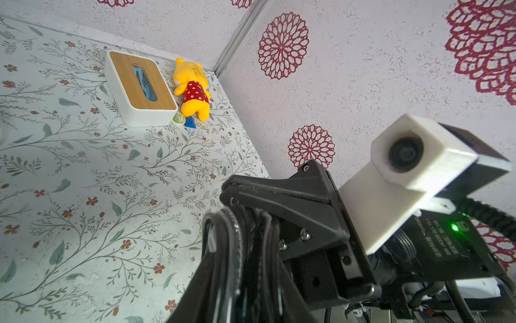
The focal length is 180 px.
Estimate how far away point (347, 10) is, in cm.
53.9
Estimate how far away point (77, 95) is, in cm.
39.3
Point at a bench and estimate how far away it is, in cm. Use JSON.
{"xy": [84, 168], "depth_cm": 33.8}
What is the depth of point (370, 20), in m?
0.51
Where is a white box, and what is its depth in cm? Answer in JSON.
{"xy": [139, 118], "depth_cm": 43.0}
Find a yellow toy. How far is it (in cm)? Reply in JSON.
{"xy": [192, 108], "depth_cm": 55.8}
